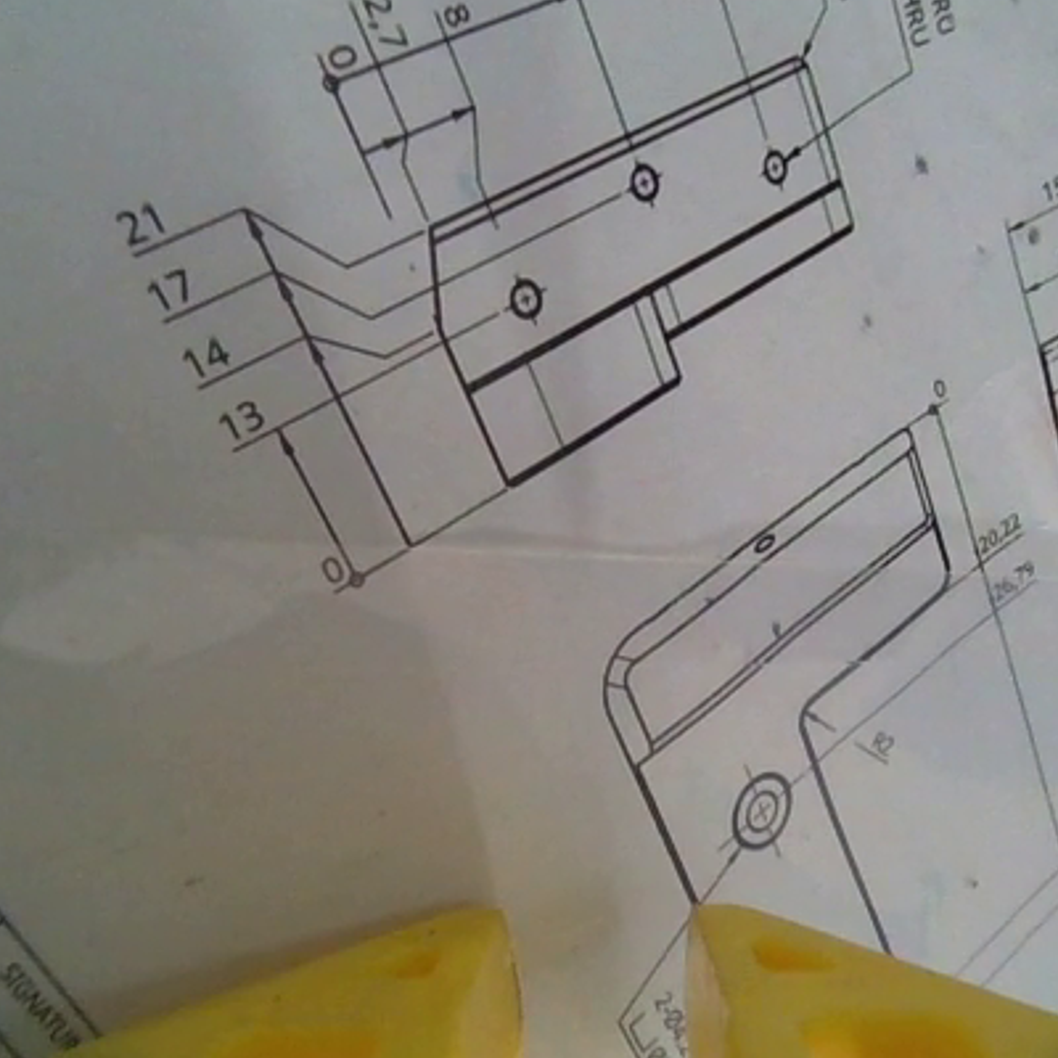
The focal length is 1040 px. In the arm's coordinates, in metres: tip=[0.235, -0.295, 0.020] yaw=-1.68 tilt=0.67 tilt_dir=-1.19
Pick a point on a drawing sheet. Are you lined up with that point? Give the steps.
Drawing sheet: pixel (580, 432)
Spot straight below the gripper: (553, 931)
Error right in the picture ~ 0.003 m
Error up in the picture ~ 0.047 m
Picture right, in the arm's axes = (cos(yaw), sin(yaw)) = (cos(-1.68), sin(-1.68)) = (-0.109, -0.994)
Picture up, in the arm's axes = (-sin(yaw), cos(yaw)) = (0.994, -0.109)
Move = error right * picture right + error up * picture up = 0.003 * (-0.109, -0.994) + 0.047 * (0.994, -0.109) = (0.046, -0.008) m
New position = tip + move = (0.235, -0.295) + (0.046, -0.008) = (0.281, -0.303) m
Length of the move = sqrt(0.046**2 + (-0.008)**2) = 0.047 m
Lined up (within 0.02 m)? 0.047 >= 0.02, so no
